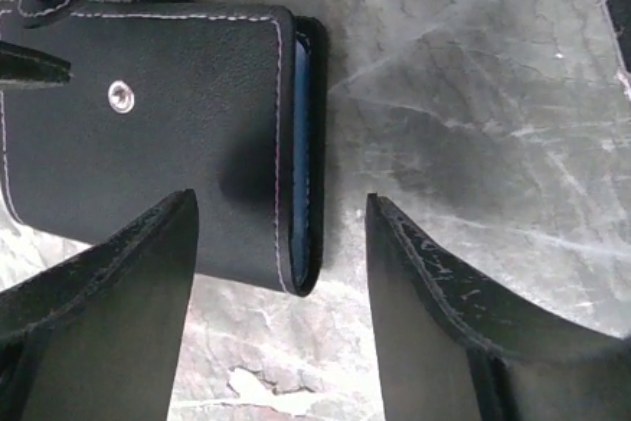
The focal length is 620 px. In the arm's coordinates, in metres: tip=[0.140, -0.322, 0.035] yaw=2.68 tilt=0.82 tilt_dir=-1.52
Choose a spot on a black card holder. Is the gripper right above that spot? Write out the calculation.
Black card holder: at (182, 110)
Where the gripper would land: (292, 201)
Gap right in the picture ≈ -0.032 m
Gap up in the picture ≈ 0.021 m
Picture right, in the arm's axes = (cos(yaw), sin(yaw)) = (cos(2.68), sin(2.68)) = (-0.895, 0.445)
Picture up, in the arm's axes = (-sin(yaw), cos(yaw)) = (-0.445, -0.895)
Move = gap right * picture right + gap up * picture up = -0.032 * (-0.895, 0.445) + 0.021 * (-0.445, -0.895) = (0.019, -0.033) m
New position = tip + move = (0.140, -0.322) + (0.019, -0.033) = (0.159, -0.355) m
Length of the move = sqrt(0.019^2 + (-0.033)^2) = 0.038 m
Lined up (within 0.02 m)? 0.038 >= 0.02, so no
